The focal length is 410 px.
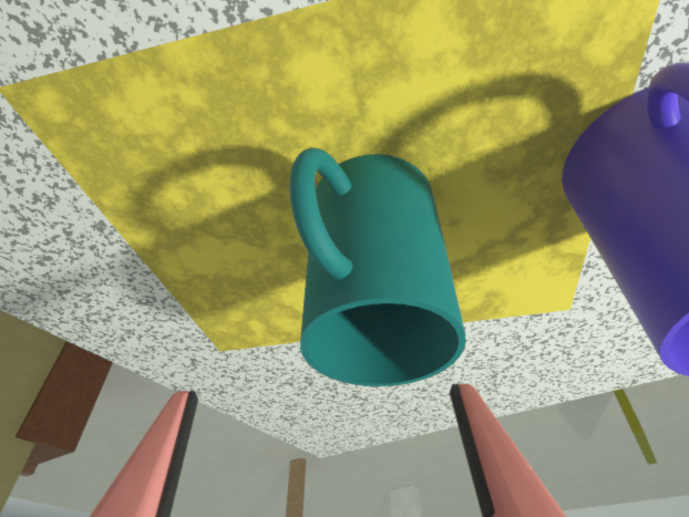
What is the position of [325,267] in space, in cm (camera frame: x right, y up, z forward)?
(-0.7, -0.3, 15.8)

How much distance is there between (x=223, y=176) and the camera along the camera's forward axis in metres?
0.229

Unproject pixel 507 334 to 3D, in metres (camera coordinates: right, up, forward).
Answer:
(0.135, -0.063, 0.344)

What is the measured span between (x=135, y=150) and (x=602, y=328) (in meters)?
0.358

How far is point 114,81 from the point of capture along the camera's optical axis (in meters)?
0.191

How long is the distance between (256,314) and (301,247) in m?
0.086

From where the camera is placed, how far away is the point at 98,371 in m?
1.634

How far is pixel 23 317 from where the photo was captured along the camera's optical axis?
0.328m

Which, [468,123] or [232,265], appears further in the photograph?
[232,265]

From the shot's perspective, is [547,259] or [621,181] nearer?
[621,181]

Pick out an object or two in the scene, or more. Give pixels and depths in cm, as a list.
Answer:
- mug (376, 269): 16.3 cm

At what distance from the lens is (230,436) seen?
245.7 cm

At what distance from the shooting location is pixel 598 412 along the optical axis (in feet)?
7.148

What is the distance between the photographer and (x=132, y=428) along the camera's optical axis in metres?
2.377

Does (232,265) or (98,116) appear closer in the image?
(98,116)

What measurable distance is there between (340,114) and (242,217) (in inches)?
3.53

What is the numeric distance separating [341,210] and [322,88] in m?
0.058

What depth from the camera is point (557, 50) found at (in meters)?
0.181
